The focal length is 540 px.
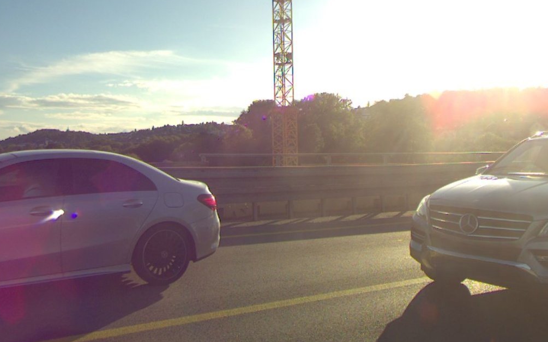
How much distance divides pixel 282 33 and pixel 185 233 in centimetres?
6077

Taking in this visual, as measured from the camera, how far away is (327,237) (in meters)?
9.11

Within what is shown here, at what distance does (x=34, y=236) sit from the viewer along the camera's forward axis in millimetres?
4954

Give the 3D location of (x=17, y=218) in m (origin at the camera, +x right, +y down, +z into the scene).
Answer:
(-2.43, 0.44, 4.86)

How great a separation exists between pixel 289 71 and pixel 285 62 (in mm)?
1090

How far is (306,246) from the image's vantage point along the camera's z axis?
27.1 feet

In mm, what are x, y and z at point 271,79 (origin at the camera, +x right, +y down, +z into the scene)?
(-434, -10449, 64068)

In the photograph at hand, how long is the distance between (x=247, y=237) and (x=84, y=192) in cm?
196

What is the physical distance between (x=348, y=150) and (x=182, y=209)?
31.1 feet

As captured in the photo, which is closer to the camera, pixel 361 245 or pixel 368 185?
pixel 361 245

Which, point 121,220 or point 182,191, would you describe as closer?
point 121,220

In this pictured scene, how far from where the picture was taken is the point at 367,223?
36.5 ft

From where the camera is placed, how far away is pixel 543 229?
19.2 feet

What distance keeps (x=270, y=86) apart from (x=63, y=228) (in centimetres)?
5994

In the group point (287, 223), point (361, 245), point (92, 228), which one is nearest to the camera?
point (92, 228)

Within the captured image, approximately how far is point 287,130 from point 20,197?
59.1m

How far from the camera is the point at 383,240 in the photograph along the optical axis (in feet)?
29.6

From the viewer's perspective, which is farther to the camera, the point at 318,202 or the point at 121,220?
the point at 318,202

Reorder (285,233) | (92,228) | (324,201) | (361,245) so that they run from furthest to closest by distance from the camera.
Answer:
(324,201) → (285,233) → (361,245) → (92,228)

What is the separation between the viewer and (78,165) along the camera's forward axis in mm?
5482

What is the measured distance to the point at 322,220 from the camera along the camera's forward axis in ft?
37.5

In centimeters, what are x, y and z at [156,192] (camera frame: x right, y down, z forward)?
(-131, 23, 586)

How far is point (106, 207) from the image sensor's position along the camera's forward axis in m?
5.38
